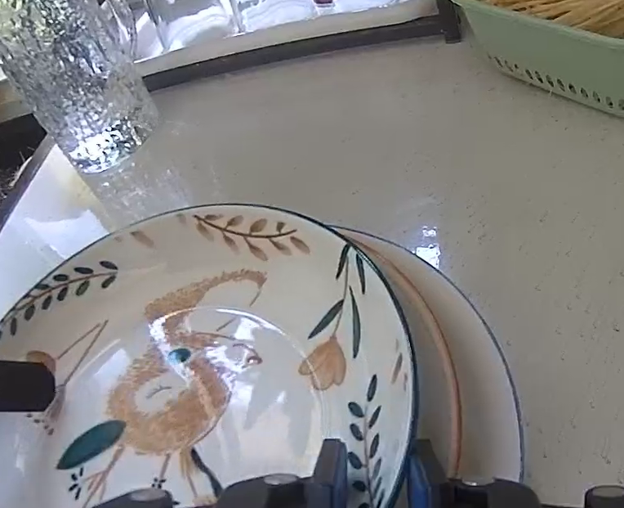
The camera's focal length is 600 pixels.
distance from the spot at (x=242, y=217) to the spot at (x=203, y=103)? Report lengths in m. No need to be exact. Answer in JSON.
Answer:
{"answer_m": 0.24}
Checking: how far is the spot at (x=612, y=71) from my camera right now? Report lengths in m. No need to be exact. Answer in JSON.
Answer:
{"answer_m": 0.25}
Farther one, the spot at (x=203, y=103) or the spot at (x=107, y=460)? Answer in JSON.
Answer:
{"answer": "spot at (x=203, y=103)"}
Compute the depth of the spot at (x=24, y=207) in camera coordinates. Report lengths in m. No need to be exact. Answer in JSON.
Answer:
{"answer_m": 0.42}
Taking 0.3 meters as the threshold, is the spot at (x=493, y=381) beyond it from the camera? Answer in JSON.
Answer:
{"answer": false}
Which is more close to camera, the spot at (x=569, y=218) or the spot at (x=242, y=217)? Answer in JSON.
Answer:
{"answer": "spot at (x=242, y=217)"}
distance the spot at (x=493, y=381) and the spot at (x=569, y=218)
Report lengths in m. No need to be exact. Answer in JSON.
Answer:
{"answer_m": 0.13}
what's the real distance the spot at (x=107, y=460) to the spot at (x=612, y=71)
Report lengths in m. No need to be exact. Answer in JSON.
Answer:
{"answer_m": 0.26}
